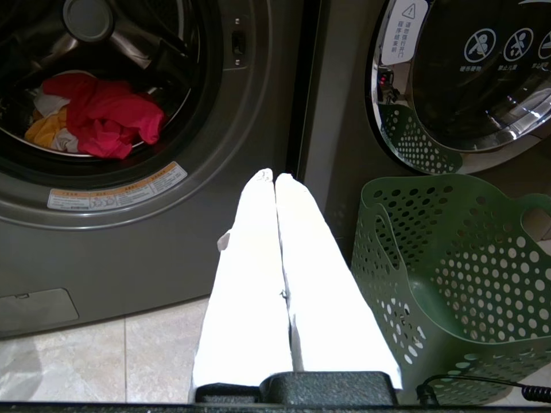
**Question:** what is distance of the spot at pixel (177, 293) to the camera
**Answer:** I'd say 32.2 in.

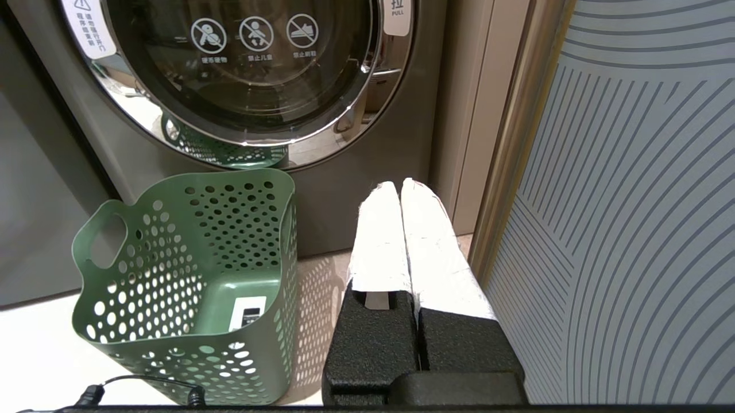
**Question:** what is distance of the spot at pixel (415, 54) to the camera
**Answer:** I'd say 26.8 in.

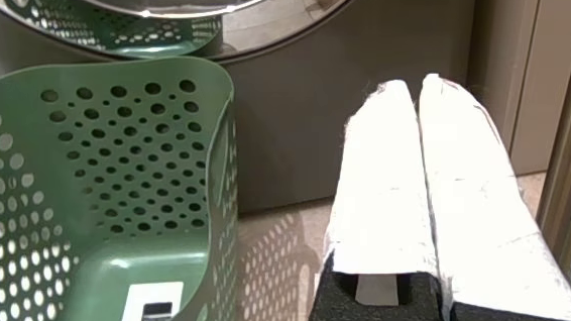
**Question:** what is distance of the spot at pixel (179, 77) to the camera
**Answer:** I'd say 30.0 in.

